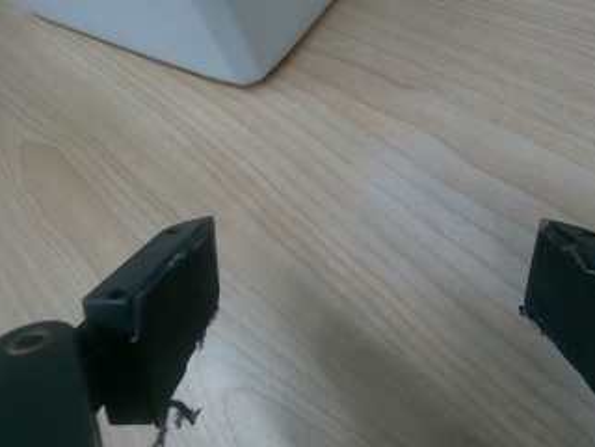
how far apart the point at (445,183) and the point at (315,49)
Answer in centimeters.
approximately 9.5 cm
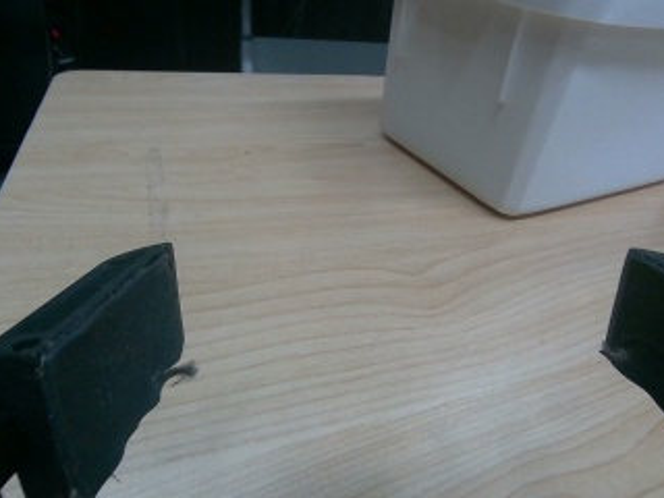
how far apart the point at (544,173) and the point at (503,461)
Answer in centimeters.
approximately 17.8 cm
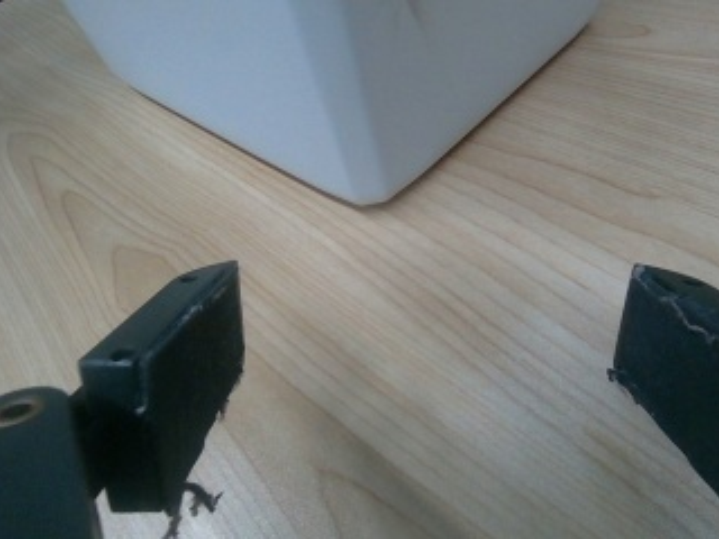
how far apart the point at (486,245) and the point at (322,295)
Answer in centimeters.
approximately 5.5 cm
